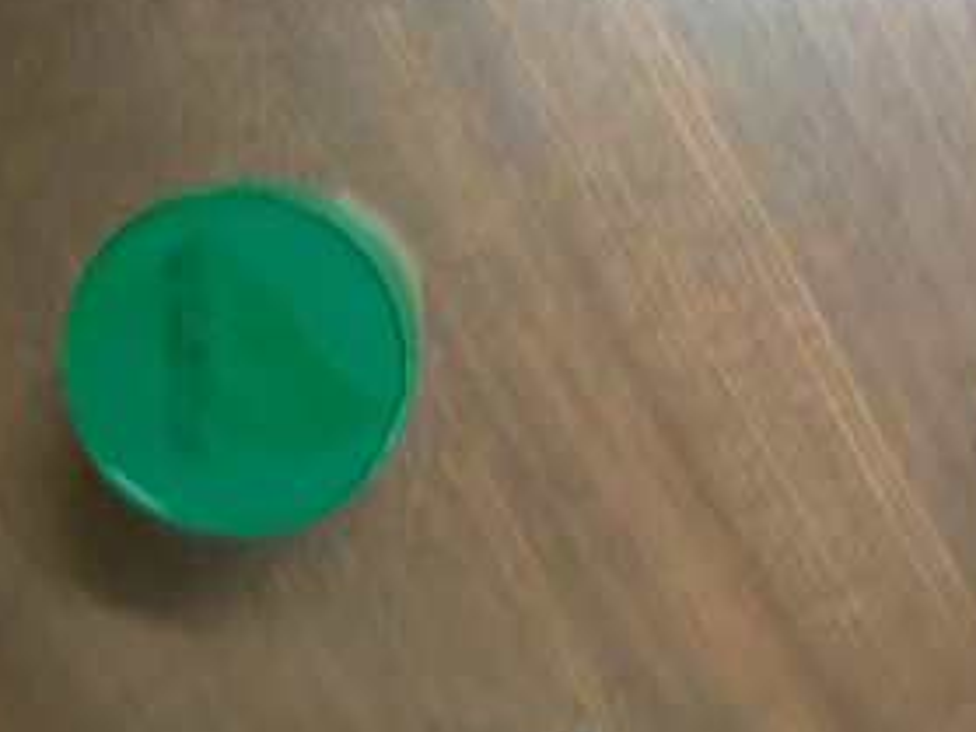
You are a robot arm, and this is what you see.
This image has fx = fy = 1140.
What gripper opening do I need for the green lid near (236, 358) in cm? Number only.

6.7

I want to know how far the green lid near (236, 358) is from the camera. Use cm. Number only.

21.1

